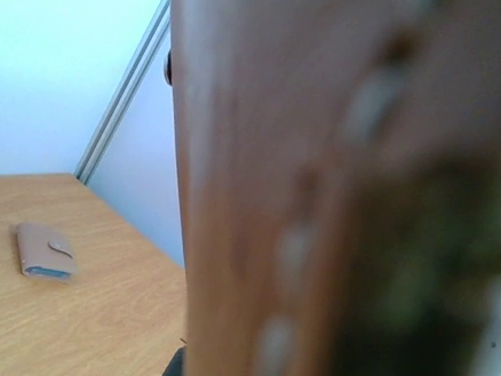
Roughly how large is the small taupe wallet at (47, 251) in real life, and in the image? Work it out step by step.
Actual span ≈ 7.7 cm
Endpoints: (20, 251), (71, 251)
Span in pixels = 71 − 20 = 51 px
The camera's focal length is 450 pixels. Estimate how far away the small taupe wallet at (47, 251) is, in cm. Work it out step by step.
Distance from the camera = focal length × actual span ÷ span in pixels = 450 × 7.7 ÷ 51 = 67.9 cm
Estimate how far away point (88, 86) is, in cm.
85.9
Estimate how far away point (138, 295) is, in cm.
72.8
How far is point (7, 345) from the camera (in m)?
0.506
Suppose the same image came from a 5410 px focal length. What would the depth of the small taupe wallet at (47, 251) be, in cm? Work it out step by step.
Distance from the camera = focal length × actual span ÷ span in pixels = 5410 × 7.7 ÷ 51 = 816.8 cm
